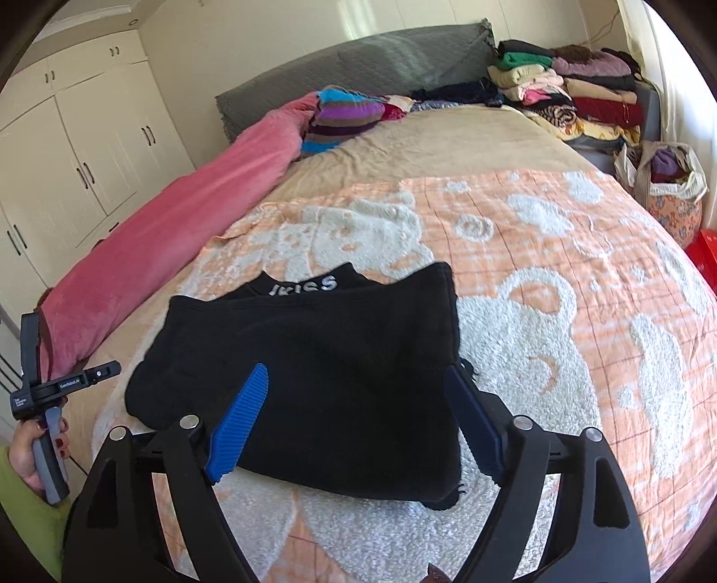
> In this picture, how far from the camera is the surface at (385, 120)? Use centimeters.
Approximately 121.6 cm
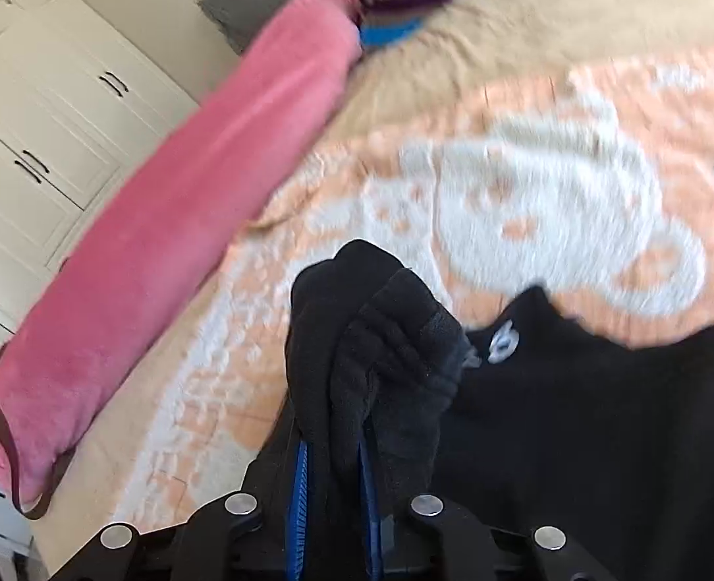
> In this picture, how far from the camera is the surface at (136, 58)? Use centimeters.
Approximately 206.1 cm
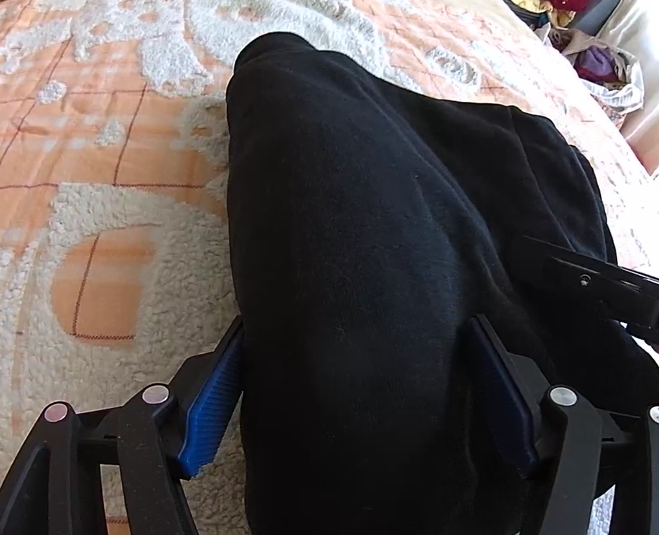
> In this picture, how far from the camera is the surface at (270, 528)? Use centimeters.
Approximately 7.6 cm
